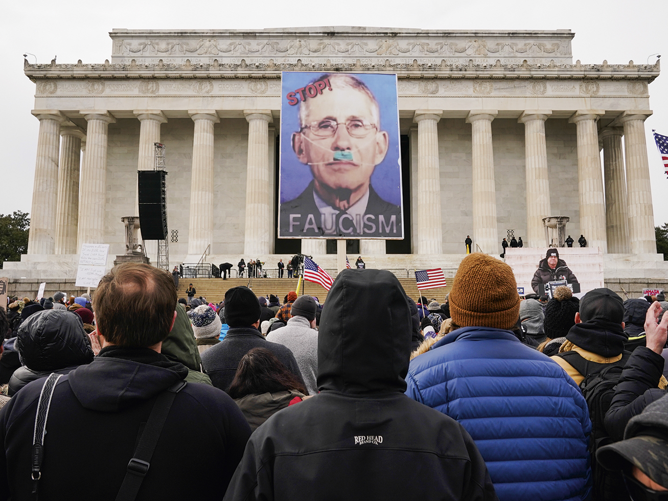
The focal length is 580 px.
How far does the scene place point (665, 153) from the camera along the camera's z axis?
17006 mm

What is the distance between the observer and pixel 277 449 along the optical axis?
7.81 ft

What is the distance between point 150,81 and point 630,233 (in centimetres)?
3815

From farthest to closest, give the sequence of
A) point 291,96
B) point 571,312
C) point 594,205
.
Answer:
point 594,205, point 291,96, point 571,312

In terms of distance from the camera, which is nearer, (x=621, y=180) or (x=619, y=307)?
(x=619, y=307)

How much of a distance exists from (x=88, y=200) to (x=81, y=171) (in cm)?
295

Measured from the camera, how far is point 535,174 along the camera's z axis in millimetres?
44095

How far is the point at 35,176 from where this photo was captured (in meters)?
44.3

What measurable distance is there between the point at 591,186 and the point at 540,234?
18.2ft

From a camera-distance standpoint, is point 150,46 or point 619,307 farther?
point 150,46

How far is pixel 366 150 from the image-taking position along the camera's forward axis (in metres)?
17.6

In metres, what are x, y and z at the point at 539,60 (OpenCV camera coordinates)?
(17.36, -16.00, 48.66)

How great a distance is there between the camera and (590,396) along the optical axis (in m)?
3.97

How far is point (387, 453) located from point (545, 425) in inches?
52.7

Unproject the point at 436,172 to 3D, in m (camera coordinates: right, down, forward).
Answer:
(7.85, -5.99, 44.37)

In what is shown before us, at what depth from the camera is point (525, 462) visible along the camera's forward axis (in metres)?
3.21

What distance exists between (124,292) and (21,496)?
3.26ft

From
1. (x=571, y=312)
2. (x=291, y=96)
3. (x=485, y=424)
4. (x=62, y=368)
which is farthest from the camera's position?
(x=291, y=96)

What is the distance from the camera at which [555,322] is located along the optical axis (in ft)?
21.2

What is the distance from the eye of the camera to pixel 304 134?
699 inches

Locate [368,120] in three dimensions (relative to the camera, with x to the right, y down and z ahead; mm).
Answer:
(1086, -4034, 18167)

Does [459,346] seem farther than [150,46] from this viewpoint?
No

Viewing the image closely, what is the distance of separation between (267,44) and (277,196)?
45.0 ft
